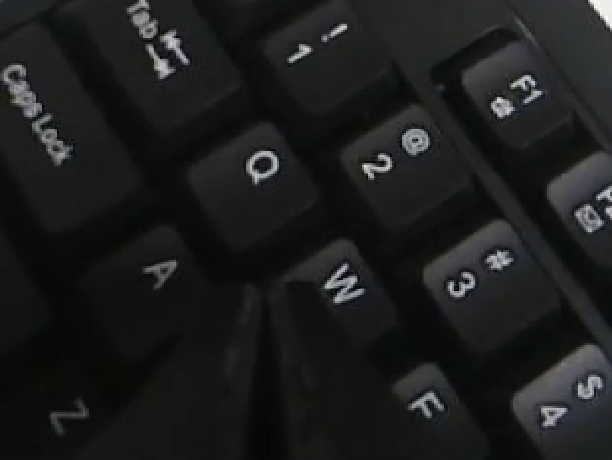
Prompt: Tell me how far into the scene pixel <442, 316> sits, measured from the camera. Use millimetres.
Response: 130 mm

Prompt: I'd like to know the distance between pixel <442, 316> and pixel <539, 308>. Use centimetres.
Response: 1.3 cm

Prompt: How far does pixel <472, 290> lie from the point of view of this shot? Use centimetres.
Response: 13.1 cm

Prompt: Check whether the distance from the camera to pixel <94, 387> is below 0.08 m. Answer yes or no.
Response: No

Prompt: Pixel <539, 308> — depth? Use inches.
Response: 5.2 in

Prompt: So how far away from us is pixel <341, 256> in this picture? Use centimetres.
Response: 13.0 cm

